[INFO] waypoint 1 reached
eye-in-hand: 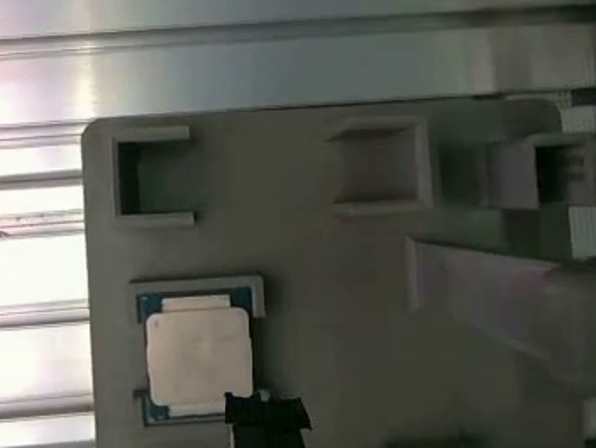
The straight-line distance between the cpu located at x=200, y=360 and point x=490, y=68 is 0.19 meters.
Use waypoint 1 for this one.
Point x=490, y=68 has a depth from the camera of 0.32 meters.
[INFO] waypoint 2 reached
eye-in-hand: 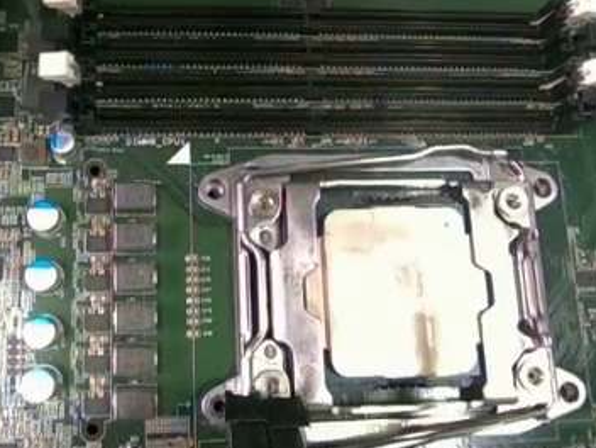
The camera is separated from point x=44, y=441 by 0.17 meters.
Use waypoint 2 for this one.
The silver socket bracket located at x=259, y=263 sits 0.18 meters from the camera.
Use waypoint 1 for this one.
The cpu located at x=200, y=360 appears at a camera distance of 0.28 meters.
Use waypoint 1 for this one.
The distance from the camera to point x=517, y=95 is 0.32 meters.
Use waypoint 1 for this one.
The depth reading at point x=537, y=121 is 0.32 meters.
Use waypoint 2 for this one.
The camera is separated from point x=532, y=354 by 0.19 meters.
